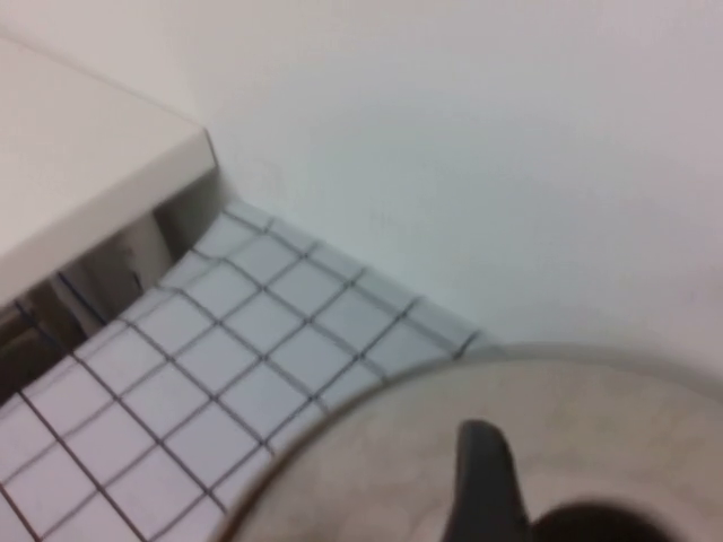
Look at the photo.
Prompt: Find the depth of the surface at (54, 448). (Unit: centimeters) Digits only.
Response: 43.1

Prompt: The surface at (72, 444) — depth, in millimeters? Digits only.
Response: 431

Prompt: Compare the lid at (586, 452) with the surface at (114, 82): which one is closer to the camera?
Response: lid at (586, 452)

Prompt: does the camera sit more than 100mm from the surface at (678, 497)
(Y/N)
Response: Y

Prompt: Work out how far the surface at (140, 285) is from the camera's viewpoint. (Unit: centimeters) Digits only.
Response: 63.5

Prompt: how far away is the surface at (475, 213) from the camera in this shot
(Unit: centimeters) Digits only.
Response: 39.3

